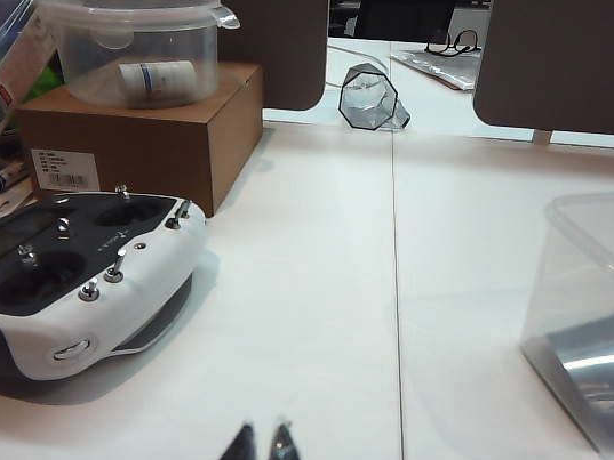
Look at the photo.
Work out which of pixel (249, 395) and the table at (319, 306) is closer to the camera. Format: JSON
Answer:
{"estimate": "pixel (249, 395)"}
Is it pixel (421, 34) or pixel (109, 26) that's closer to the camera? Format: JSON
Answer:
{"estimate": "pixel (109, 26)"}
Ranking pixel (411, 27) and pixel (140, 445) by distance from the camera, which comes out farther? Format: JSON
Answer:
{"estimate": "pixel (411, 27)"}
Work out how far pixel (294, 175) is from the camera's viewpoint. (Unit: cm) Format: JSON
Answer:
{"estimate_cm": 58.1}
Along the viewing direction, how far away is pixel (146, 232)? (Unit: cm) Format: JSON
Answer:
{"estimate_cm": 34.2}
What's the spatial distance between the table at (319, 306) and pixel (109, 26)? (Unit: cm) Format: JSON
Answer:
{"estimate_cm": 28.6}
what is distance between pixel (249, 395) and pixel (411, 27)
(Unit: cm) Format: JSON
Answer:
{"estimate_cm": 234.1}
